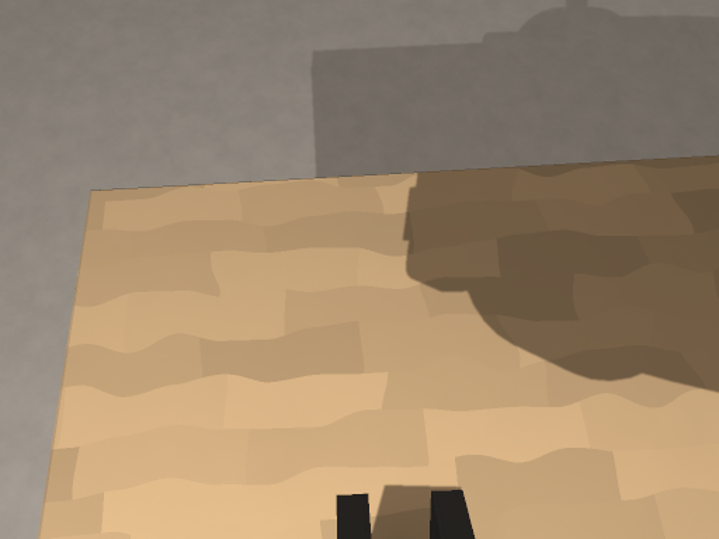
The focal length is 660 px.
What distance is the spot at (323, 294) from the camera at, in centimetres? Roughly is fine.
Its depth is about 34 centimetres.
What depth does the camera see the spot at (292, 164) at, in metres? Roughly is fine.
About 1.52 metres.
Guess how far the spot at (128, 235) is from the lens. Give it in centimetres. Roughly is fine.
It's about 36 centimetres away.
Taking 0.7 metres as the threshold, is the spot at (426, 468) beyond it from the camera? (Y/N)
N
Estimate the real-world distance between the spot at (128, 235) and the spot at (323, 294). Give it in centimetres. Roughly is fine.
It comes to 11 centimetres.
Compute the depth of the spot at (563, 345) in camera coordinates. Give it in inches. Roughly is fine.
Depth: 13 inches.
